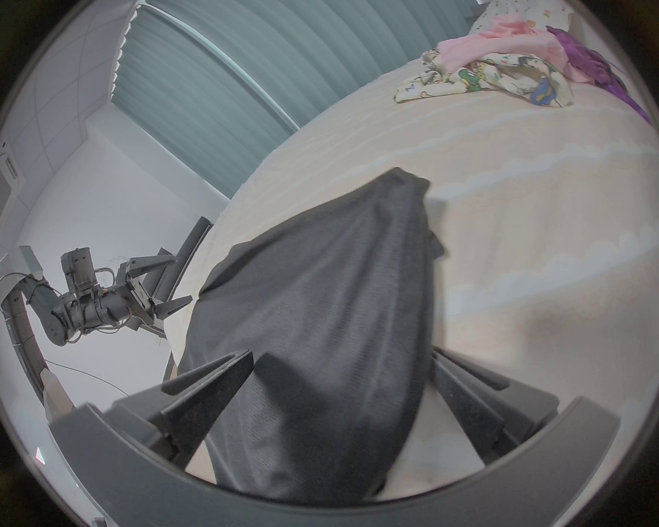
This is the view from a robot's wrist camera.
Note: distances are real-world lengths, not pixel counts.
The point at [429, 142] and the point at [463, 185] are 3.1 inches apart.
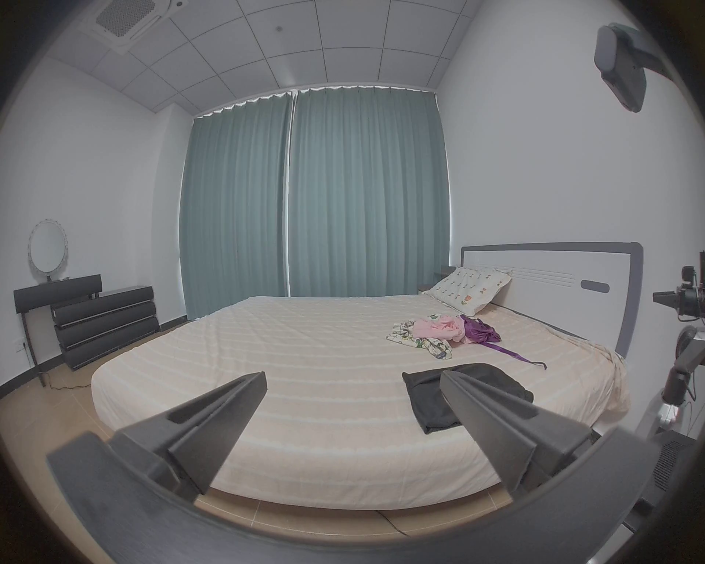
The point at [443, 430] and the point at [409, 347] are 16.3 inches apart.
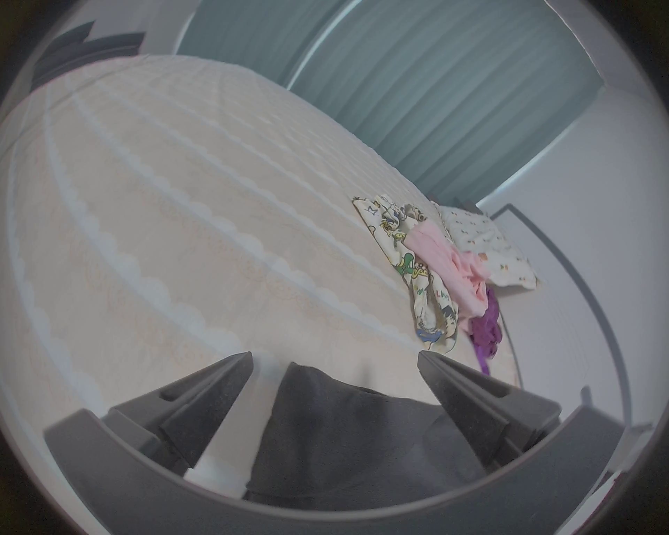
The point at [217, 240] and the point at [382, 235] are 9.3 inches apart.
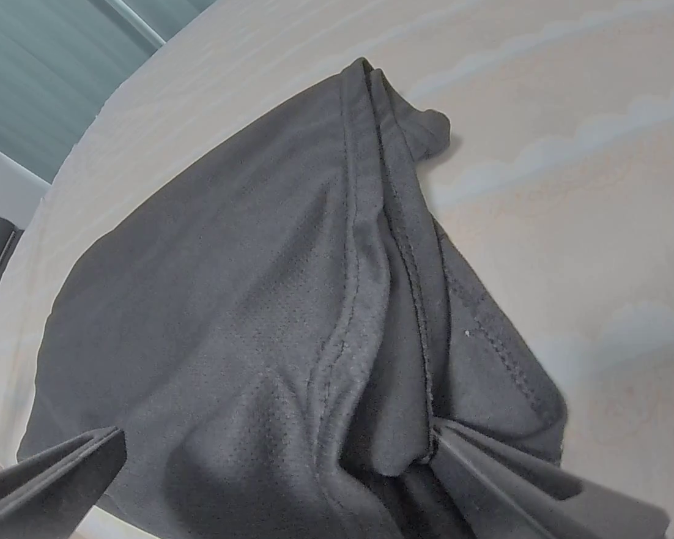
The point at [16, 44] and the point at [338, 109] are 85.3 inches apart.
